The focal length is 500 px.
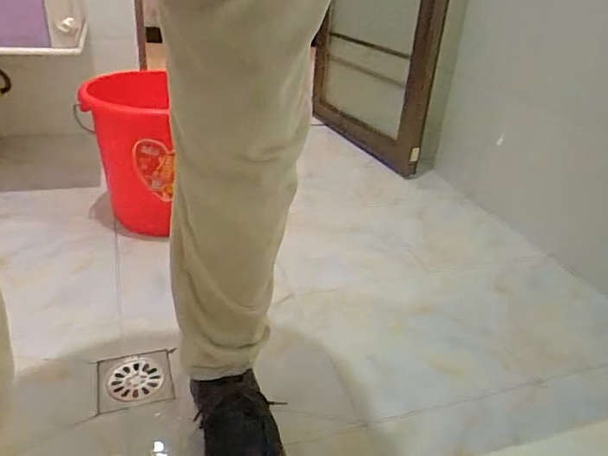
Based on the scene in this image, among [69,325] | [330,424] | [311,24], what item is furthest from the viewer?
[69,325]

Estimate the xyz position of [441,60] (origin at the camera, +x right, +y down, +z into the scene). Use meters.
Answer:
(0.350, -0.425, 1.275)

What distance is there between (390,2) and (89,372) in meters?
1.109

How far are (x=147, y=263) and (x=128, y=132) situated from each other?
263mm

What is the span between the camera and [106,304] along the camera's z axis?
86.9 cm

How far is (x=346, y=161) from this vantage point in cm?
152.2

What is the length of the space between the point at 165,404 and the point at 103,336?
0.185 metres

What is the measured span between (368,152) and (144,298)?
0.839 m

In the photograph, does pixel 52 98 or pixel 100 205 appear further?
pixel 52 98

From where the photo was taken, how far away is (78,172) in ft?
4.482

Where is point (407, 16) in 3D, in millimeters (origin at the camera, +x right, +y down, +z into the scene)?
(264, -542, 1285)

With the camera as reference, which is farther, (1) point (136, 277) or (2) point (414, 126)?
(2) point (414, 126)

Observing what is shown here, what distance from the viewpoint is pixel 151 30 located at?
169.7 cm

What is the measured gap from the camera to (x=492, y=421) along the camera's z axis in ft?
2.453

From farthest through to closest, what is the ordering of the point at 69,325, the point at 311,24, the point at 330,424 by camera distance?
the point at 69,325 → the point at 330,424 → the point at 311,24

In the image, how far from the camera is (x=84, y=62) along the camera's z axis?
1.367 metres

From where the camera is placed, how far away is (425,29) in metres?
1.281

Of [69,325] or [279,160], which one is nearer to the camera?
[279,160]

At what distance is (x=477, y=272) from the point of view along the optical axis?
1.045 m

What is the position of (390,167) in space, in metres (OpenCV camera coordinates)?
(0.242, -0.168, 1.404)

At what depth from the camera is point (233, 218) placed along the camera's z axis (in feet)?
1.605

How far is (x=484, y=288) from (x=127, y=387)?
0.699m

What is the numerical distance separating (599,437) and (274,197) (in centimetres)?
49.7
